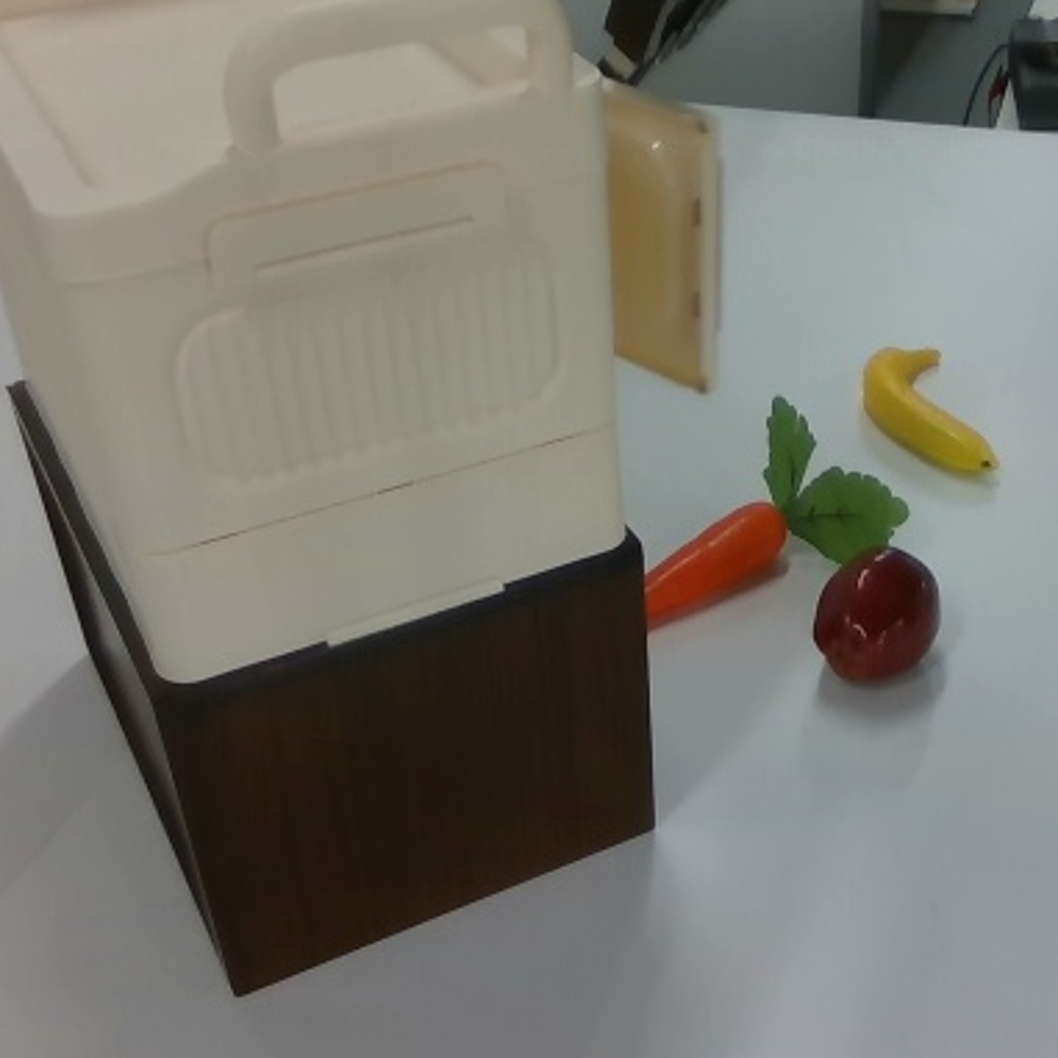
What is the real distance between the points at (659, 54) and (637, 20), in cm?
5.5
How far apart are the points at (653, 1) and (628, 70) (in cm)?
7.2
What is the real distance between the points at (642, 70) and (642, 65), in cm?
0.5
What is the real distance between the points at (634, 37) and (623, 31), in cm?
0.7
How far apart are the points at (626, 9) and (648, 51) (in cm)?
2.8
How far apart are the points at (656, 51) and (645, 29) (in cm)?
4.0
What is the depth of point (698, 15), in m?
0.879
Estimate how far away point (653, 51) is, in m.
0.877
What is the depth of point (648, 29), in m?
0.839
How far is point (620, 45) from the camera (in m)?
0.882
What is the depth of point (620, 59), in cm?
89.1
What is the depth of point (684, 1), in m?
0.854
